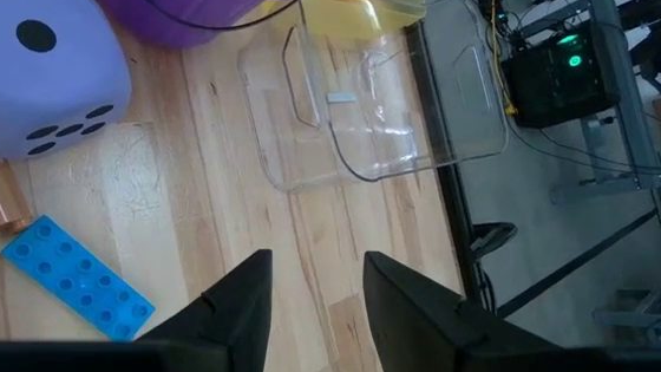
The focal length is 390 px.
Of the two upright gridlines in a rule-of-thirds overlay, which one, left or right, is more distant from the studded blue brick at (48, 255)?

right

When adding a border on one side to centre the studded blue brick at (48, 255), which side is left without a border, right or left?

right

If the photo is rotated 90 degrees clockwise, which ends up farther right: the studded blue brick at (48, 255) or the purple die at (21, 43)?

the purple die

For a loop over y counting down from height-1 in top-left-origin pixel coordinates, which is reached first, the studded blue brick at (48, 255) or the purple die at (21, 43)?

the studded blue brick

